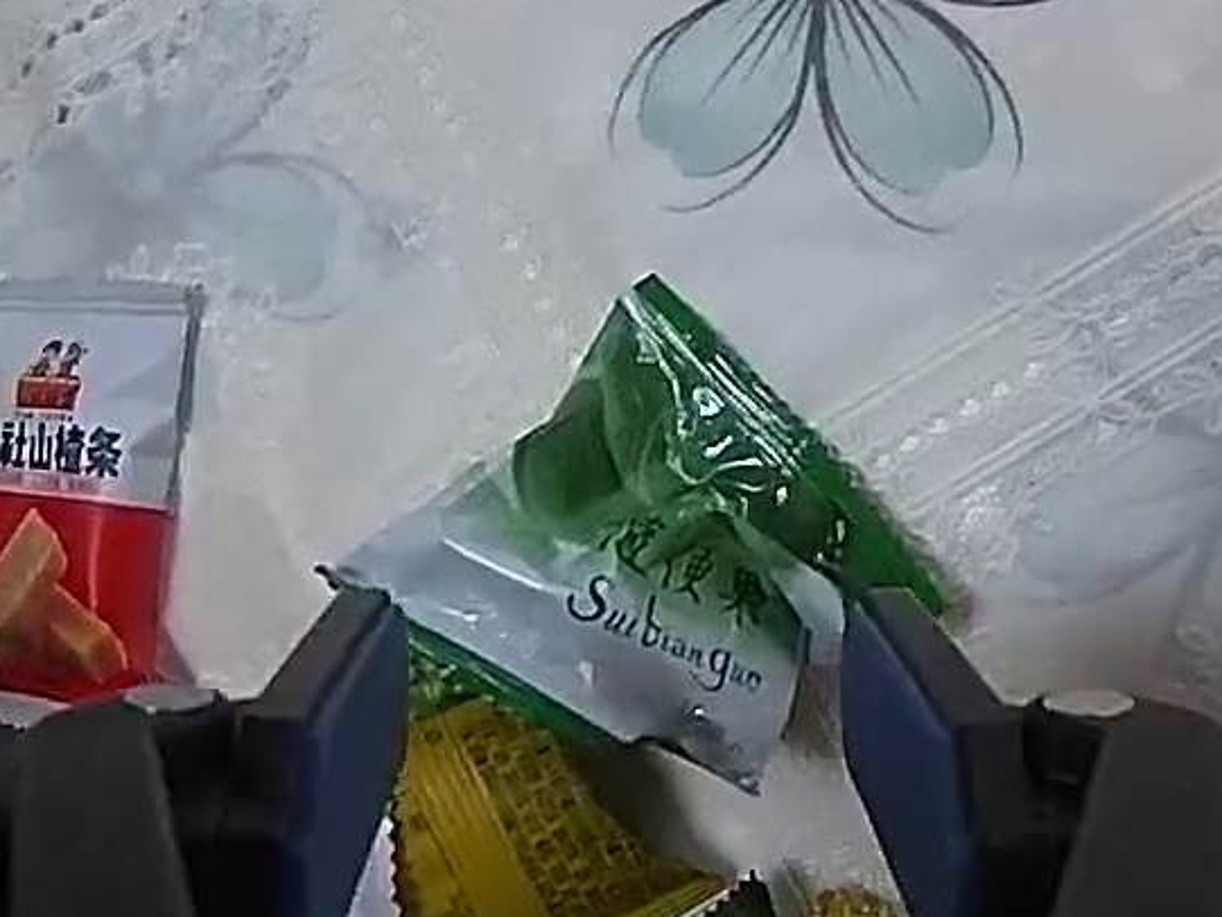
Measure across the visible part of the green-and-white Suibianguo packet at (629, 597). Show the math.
Actual span ≈ 5.4 cm
Edges: (529, 694), (808, 427)
Span in pixels = √((808 - 529)² + (694 - 427)²) = 386 px
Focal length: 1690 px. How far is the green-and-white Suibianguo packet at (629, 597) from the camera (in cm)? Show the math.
Distance from the camera = focal length × actual span / span in pixels = 1690 × 5.4 / 386 = 23.6 cm
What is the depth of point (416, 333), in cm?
26.4
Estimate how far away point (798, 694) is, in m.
0.236
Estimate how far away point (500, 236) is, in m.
0.261
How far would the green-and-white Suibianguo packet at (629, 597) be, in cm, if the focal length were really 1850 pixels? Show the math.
Distance from the camera = focal length × actual span / span in pixels = 1850 × 5.4 / 386 = 25.9 cm
